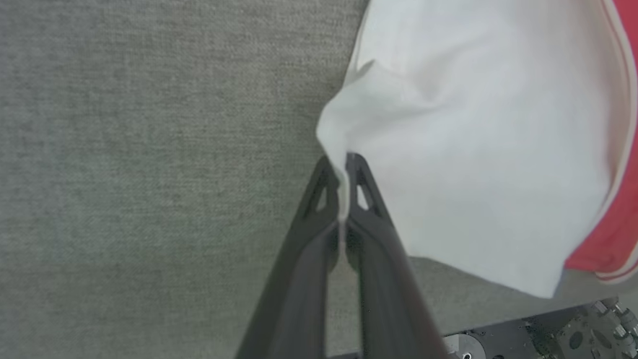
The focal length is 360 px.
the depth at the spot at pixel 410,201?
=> 13 cm or so.
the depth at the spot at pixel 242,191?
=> 12 cm or so.
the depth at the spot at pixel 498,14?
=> 12 cm or so.
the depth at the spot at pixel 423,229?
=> 13 cm or so.
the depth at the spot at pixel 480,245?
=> 14 cm or so.
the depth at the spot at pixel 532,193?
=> 14 cm or so.
